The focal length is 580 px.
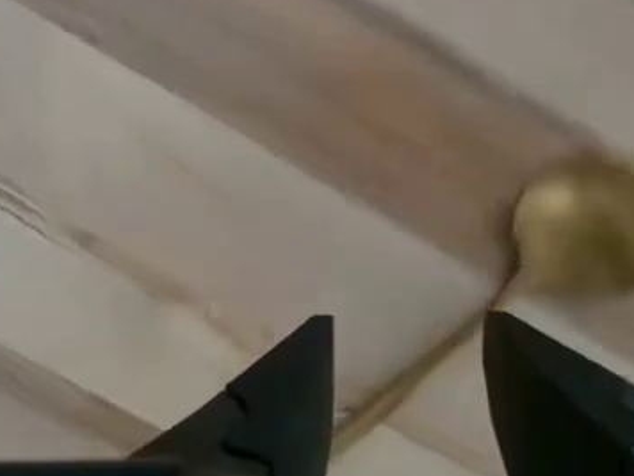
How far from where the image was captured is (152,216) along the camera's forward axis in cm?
16.0

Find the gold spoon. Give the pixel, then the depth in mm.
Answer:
[586,239], 145 mm

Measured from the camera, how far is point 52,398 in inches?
7.05

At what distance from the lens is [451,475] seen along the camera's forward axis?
16.7cm

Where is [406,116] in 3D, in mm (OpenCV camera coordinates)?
(23, -30, 144)

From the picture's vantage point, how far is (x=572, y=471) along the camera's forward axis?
68 mm

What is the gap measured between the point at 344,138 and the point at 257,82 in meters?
0.026

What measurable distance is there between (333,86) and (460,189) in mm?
41

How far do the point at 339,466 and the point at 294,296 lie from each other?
2.14 inches

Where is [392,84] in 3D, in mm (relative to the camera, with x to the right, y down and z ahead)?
(19, -38, 142)

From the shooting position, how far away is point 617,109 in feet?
0.447

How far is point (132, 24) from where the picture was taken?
148 millimetres

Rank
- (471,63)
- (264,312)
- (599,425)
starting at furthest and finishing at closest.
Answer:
(264,312), (471,63), (599,425)

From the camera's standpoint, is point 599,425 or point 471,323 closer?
point 599,425

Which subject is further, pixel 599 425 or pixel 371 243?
pixel 371 243

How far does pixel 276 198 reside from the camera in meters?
0.154

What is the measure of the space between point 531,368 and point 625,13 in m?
0.098

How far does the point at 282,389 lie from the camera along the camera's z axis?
0.073m
